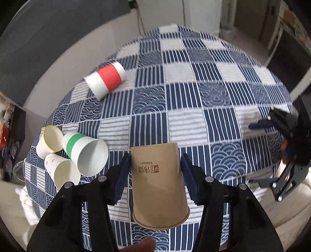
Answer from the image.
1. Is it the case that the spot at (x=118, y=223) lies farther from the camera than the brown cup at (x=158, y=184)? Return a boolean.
True
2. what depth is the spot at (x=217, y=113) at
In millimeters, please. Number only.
220
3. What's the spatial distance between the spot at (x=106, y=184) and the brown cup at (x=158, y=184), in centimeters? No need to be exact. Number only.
5
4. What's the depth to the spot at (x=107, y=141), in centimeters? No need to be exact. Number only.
23
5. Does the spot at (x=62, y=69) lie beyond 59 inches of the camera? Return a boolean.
False
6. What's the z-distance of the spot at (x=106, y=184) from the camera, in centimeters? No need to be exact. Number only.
7
